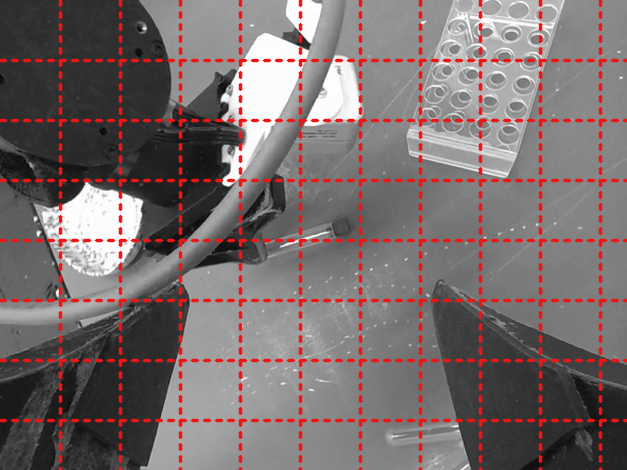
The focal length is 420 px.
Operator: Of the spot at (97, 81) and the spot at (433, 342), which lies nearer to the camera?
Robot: Should be the spot at (97, 81).
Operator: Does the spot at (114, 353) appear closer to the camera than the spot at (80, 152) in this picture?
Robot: Yes
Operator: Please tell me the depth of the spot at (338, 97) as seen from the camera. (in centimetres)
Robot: Around 18 cm.
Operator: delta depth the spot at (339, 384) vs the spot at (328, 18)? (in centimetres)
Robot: Looks like 19 cm.
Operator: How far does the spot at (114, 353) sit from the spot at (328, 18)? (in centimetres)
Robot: It's about 11 cm.
